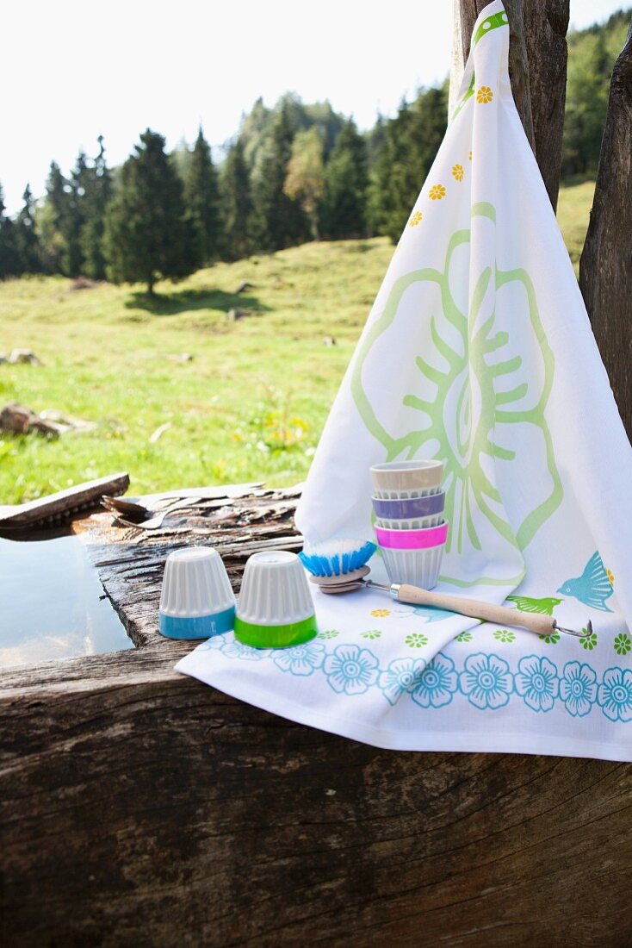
line length the ribbed ceramic mold seen at column 275, row 602 to the pudding cup with grey rim seen at column 406, row 479 (cm) ... 19.2
true width of the ribbed ceramic mold seen at column 275, row 602 (cm) ... 6.2
required jaw opening for the pudding cup with blue rim seen at column 195, row 595 (cm) ... 6.6
measured depth of the pudding cup with blue rim seen at column 195, row 595 (cm) ... 99.7
the pudding cup with grey rim seen at column 406, row 479 distance to camera (cm) ... 106.6
